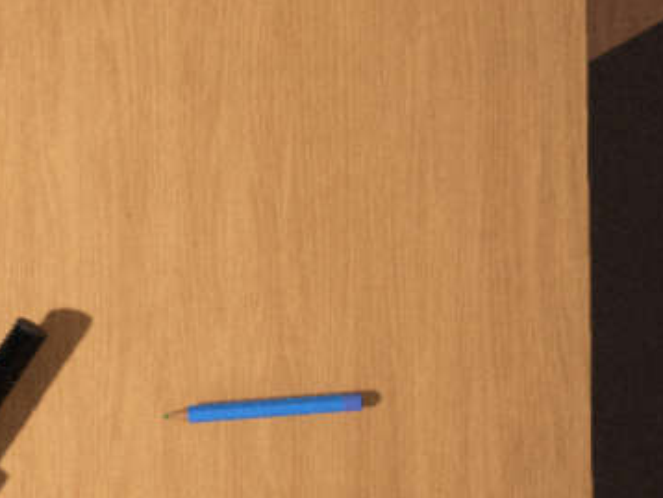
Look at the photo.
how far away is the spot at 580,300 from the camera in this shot about 44.7 cm
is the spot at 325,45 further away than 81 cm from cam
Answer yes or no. no
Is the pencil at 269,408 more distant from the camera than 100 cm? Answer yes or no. no
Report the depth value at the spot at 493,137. about 44.2 cm
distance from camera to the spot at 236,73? about 43.0 cm
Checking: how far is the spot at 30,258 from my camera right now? about 42.0 cm
